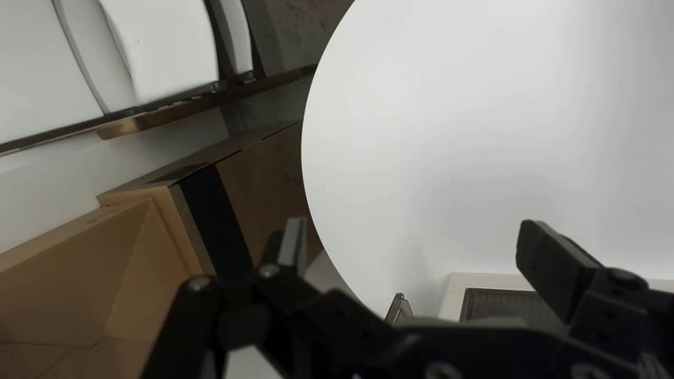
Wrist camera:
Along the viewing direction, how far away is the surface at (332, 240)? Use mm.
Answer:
891
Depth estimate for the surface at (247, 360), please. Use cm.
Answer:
115.8
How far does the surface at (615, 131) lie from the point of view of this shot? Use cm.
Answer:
56.5
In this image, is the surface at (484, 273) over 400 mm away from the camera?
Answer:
Yes
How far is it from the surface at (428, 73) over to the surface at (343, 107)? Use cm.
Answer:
17.8
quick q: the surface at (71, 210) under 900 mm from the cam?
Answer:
No
